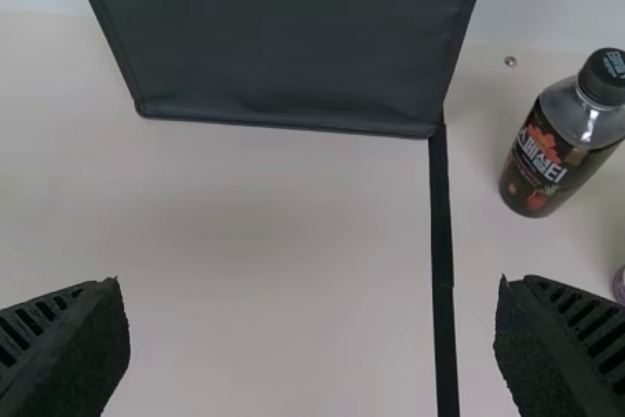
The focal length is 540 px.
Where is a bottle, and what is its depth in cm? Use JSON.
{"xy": [580, 120], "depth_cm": 40.2}
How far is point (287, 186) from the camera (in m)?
0.507
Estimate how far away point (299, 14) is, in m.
0.416
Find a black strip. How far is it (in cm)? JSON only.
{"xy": [439, 190], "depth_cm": 51.8}
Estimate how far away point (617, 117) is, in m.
0.400
